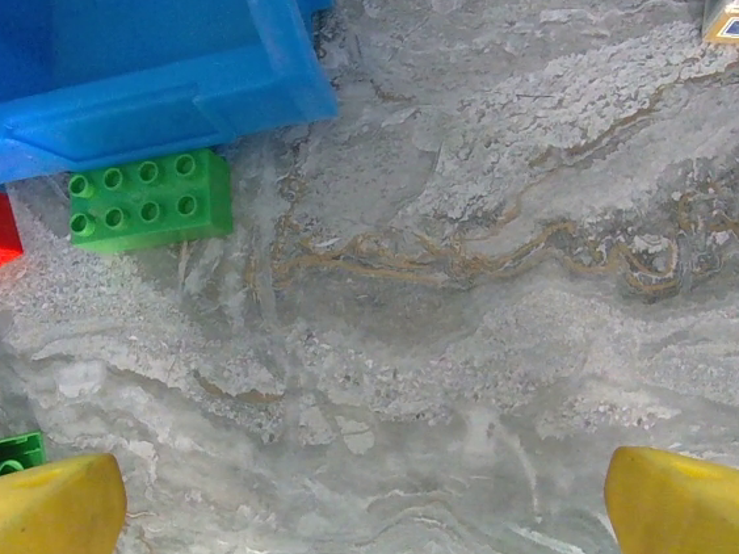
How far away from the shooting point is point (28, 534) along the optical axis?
6.8 cm

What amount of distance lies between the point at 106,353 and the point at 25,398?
4.5cm

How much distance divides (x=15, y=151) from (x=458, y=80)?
6.68 inches

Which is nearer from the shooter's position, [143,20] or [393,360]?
[393,360]

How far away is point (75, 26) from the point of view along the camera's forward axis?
0.784 feet

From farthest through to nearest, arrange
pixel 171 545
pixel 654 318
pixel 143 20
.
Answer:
1. pixel 143 20
2. pixel 171 545
3. pixel 654 318

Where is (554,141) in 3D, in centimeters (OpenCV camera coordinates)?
(7.0, -5.1, 19.5)

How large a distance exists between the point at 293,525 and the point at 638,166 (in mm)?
187

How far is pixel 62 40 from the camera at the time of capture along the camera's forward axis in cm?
23.9

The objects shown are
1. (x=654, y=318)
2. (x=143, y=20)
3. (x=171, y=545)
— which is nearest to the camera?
(x=654, y=318)

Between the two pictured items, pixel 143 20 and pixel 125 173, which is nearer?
pixel 125 173

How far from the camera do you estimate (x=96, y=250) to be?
21.8cm

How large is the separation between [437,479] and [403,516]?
1.9 cm

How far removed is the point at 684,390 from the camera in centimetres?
17.6

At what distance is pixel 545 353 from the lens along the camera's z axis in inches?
7.34

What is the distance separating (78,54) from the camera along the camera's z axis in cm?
23.7

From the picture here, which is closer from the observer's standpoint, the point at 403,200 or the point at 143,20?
the point at 403,200

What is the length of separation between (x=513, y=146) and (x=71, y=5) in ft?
0.71

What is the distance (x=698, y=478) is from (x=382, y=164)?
15.7 centimetres

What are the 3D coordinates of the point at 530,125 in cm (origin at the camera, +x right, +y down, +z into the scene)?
(6.2, -5.8, 19.8)

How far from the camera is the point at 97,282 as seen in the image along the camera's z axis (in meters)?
0.22

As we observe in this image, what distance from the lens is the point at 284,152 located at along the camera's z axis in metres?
0.21

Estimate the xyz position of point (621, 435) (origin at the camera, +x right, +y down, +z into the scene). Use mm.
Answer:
(88, 55, 178)
